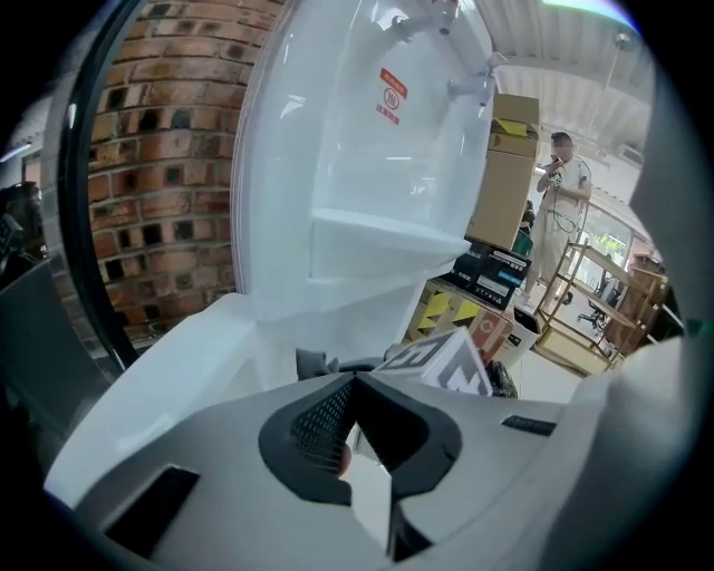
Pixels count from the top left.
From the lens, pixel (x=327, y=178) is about 10 cm away.
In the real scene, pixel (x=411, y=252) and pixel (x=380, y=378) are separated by 8 cm, point to point.
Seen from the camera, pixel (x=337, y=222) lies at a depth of 8 cm.
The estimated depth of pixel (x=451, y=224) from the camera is 23 cm.
